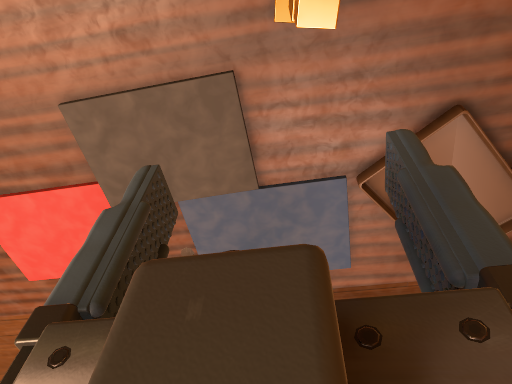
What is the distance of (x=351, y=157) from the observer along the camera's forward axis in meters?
0.753

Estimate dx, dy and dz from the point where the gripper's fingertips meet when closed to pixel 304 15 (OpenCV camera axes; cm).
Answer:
(4.5, -18.4, 23.4)

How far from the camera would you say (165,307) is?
0.166ft

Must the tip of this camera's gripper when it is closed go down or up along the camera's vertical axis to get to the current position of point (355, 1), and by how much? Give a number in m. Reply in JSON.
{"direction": "up", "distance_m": 0.302}

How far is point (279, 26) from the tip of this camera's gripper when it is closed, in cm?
53.1

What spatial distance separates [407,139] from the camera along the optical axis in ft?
0.439

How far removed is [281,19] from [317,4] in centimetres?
21.4

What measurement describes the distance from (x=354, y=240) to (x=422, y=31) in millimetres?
481

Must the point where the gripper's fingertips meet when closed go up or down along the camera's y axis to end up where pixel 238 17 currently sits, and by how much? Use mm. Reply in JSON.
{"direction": "up", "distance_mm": 286}

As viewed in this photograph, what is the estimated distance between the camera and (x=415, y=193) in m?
0.110

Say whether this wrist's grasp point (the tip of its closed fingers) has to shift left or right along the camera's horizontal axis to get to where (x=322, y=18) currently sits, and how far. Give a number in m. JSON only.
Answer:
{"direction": "right", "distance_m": 0.065}

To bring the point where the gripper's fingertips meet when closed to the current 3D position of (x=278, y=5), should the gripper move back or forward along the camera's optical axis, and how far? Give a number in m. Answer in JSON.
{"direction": "forward", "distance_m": 0.413}

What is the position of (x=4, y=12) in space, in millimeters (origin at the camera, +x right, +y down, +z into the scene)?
(-430, -307, 617)

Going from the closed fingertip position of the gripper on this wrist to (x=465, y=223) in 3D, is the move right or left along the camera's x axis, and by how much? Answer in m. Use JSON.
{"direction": "right", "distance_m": 0.047}

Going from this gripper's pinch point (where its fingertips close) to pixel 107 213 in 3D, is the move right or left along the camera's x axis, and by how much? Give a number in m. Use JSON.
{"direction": "left", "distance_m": 0.061}

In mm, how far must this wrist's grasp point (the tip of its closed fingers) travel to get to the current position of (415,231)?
64

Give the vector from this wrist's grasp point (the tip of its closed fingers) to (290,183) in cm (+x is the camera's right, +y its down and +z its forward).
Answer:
(6.8, -1.1, 63.1)

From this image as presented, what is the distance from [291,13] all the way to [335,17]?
8.0 centimetres

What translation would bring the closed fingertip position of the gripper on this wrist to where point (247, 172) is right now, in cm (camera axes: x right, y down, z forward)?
(-2.5, -3.4, 61.0)

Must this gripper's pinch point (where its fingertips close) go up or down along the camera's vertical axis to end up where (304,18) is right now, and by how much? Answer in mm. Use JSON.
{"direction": "up", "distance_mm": 182}
